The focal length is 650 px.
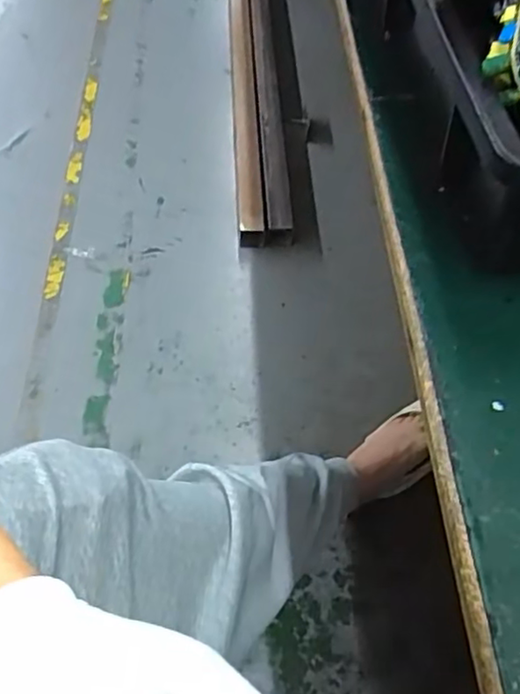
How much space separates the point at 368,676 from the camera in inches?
34.81

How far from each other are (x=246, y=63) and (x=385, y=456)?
975 mm

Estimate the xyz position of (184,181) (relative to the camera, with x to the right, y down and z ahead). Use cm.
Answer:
(-16.0, -34.6, 136.3)

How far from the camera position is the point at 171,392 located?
111.4 centimetres

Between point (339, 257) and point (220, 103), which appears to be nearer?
point (339, 257)

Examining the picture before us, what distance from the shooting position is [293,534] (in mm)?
776

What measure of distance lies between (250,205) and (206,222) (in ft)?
0.311

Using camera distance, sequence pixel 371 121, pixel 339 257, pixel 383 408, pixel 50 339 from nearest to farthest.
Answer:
pixel 371 121 < pixel 383 408 < pixel 50 339 < pixel 339 257

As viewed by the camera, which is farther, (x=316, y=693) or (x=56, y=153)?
(x=56, y=153)

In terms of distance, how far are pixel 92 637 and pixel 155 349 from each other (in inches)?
38.36

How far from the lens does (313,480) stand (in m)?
0.824

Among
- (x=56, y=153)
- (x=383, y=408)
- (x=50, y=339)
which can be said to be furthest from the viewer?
(x=56, y=153)

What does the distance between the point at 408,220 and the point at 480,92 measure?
3.08 inches

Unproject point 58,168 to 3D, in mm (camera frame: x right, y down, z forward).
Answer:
(-439, -388, 1405)

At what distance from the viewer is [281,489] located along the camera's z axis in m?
0.750

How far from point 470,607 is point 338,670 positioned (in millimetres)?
724

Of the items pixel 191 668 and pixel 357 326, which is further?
pixel 357 326

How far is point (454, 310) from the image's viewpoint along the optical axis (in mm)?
321

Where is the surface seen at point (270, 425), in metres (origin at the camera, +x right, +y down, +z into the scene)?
(0.018, 0.132, 1.086)

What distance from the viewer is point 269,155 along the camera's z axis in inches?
50.47

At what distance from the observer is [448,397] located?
0.294 metres

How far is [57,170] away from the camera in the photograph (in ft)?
4.596

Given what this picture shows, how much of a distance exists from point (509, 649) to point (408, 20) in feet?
1.225
